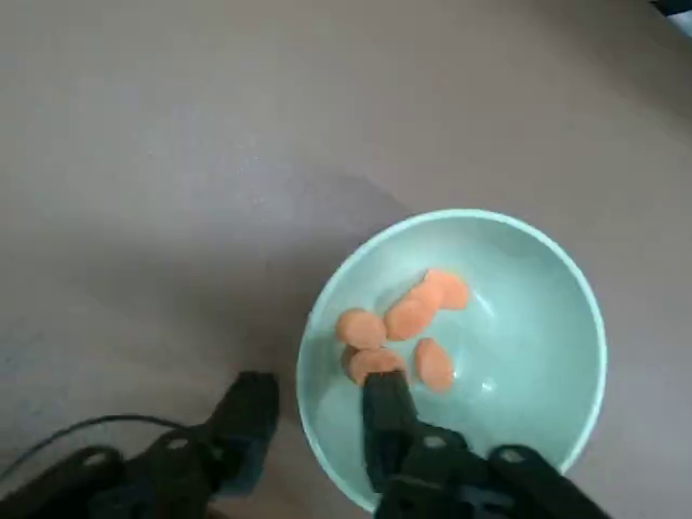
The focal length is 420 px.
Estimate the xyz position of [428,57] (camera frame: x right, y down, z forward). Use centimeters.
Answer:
(3.9, -10.0, 20.2)

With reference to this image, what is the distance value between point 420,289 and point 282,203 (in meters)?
0.074

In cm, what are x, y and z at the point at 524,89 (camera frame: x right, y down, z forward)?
(8.9, -8.9, 21.1)

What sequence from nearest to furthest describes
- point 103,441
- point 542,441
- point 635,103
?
point 542,441, point 103,441, point 635,103

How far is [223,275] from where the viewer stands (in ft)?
0.627

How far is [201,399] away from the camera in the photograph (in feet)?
0.629

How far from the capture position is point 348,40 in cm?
19.6

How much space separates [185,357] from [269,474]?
6.9 cm

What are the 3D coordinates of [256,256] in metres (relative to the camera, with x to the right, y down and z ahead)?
(-0.043, -0.003, 0.193)

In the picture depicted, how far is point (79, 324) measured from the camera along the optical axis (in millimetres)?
182

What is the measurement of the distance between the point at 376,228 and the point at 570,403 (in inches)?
4.33

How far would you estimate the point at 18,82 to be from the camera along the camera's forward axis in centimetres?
17.4

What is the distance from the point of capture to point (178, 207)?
0.613 ft

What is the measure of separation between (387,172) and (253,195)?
64 millimetres

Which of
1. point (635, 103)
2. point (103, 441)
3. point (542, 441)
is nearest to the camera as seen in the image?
point (542, 441)

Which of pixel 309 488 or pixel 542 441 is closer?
pixel 542 441

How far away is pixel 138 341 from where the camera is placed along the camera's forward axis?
0.612 ft

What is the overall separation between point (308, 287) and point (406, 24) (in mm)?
134

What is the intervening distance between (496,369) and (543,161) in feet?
0.357

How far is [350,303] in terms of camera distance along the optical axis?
0.182m

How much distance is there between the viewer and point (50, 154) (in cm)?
17.7

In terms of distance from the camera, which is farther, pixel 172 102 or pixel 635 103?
pixel 635 103
